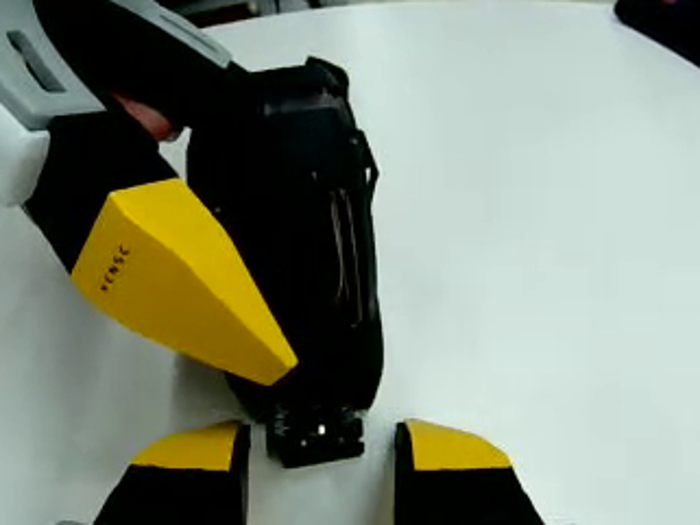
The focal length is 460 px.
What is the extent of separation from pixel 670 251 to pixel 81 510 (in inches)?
10.03

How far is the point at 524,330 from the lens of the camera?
16.2 cm

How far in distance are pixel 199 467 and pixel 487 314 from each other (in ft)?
0.389

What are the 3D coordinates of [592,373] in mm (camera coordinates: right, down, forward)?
(85, 42, 145)

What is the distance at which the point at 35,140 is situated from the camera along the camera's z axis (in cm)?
7.4

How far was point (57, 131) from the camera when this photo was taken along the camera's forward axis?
7.7 cm

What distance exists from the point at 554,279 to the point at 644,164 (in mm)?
117

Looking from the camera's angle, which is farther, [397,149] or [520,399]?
[397,149]

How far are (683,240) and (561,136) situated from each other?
0.101 meters

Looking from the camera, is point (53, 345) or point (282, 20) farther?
point (282, 20)

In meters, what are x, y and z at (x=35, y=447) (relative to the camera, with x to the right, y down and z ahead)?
(-0.111, 0.073, 0.130)

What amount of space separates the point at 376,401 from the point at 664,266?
13.9 cm

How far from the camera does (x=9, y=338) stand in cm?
16.5

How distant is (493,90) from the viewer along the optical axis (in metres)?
0.293

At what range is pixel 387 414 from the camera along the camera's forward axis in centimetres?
14.4

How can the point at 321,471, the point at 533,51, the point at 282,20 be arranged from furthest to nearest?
the point at 282,20, the point at 533,51, the point at 321,471

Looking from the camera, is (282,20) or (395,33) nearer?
(395,33)

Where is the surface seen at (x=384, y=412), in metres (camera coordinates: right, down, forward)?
(0.012, 0.049, 0.145)

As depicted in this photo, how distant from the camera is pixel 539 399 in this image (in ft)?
0.464

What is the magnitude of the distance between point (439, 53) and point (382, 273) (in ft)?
0.790

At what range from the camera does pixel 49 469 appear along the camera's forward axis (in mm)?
125

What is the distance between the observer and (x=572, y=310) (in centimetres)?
16.5

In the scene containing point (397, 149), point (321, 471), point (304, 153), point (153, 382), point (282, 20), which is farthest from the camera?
point (282, 20)
